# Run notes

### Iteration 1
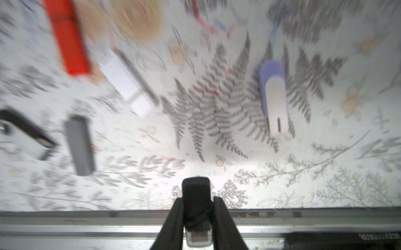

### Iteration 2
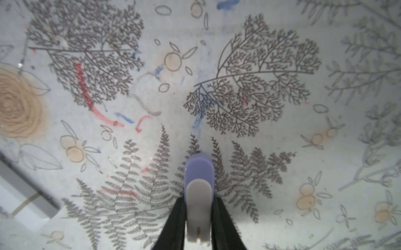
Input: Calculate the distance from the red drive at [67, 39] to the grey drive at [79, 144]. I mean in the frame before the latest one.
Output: Around 8.5 centimetres.
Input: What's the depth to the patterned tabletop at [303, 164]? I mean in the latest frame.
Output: I'd say 9.0 centimetres.
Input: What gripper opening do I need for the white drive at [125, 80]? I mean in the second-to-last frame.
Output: About 2.0 centimetres across.
